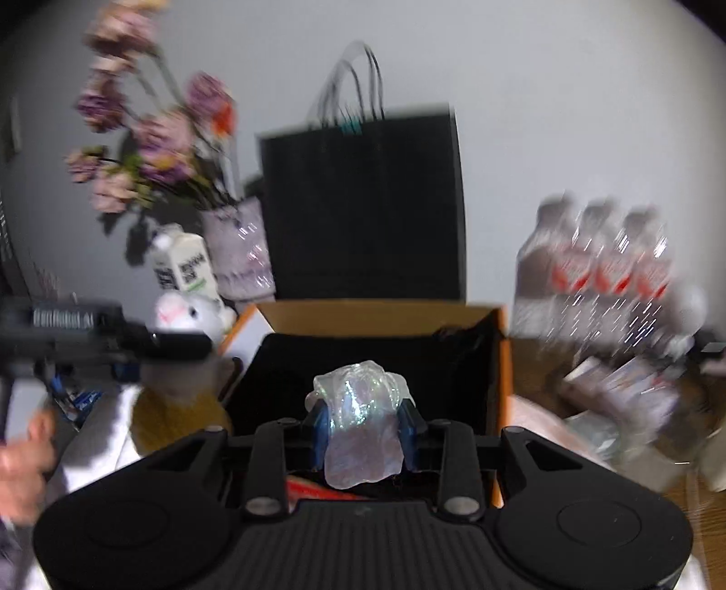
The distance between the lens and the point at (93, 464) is 304mm.
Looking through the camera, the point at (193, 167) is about 356mm away.
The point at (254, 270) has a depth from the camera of 469mm.
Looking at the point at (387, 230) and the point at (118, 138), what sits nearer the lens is the point at (387, 230).
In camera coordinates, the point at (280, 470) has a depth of 68mm.
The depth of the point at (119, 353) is 128mm.
